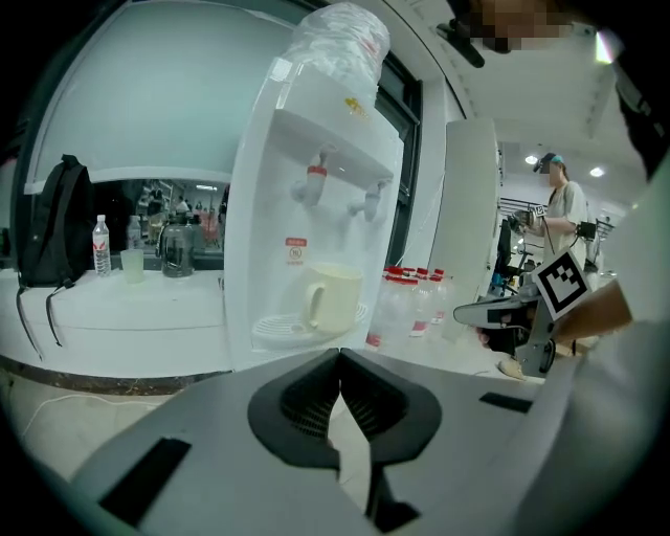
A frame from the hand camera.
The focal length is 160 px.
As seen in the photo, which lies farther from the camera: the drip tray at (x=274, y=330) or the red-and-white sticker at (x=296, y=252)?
red-and-white sticker
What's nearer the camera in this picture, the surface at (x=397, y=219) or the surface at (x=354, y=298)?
surface at (x=354, y=298)
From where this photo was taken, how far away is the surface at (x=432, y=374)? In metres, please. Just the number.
0.065
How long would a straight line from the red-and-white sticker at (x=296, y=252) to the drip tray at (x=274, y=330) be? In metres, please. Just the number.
0.120
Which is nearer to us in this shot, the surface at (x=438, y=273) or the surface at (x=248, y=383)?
surface at (x=248, y=383)
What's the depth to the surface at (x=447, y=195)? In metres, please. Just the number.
1.048
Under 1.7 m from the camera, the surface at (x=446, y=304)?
yes
